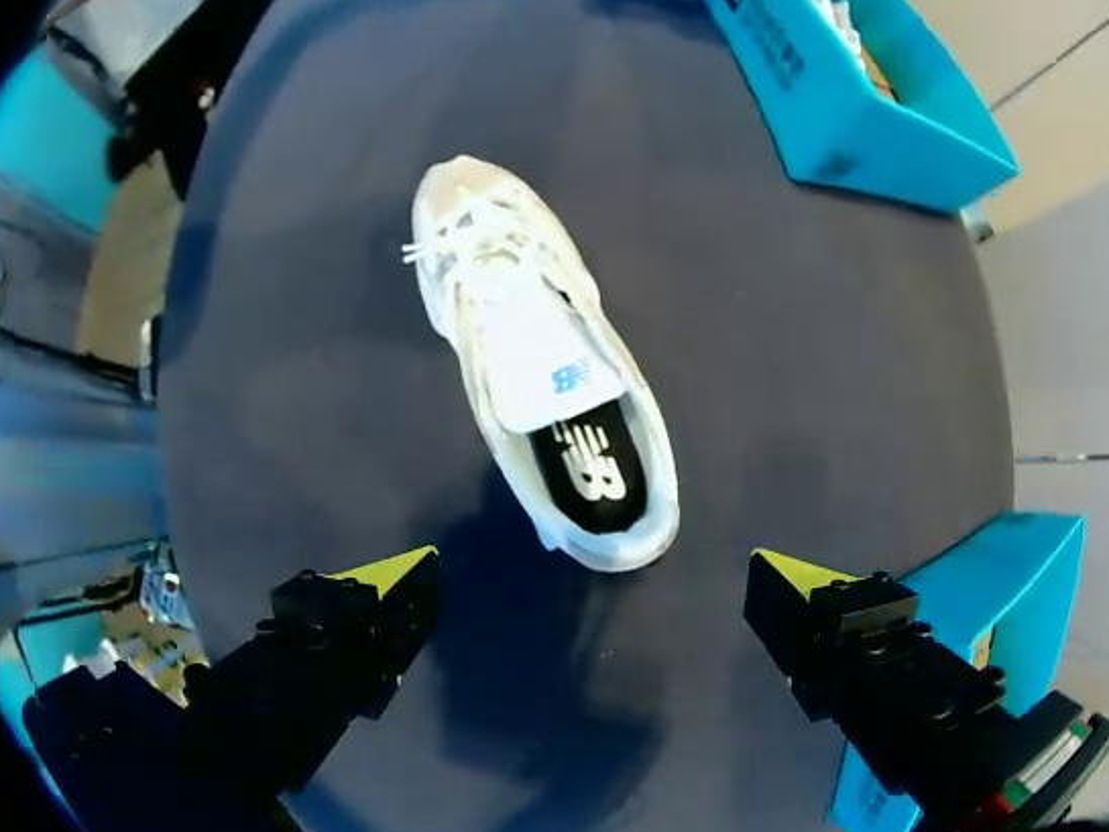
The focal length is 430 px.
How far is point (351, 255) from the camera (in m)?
0.29
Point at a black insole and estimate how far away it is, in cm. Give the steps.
Pixel: (589, 458)
Opposite edges: (572, 419), (617, 532)
Apparent span = √((617 − 572)² + (532 − 419)²) = 122 px
Real span ≈ 6.0 cm
Depth = focal length × real span ÷ apparent span = 430 × 6.0 ÷ 122 = 21.1 cm
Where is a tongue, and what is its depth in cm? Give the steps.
Pixel: (548, 377)
Opposite edges: (487, 376), (585, 335)
Apparent span = √((585 − 487)² + (376 − 335)²) = 106 px
Real span ≈ 5.2 cm
Depth = focal length × real span ÷ apparent span = 430 × 5.2 ÷ 106 = 21.1 cm
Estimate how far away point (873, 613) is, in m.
0.06
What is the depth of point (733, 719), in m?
0.29
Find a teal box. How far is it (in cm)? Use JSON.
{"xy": [886, 149], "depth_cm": 27.6}
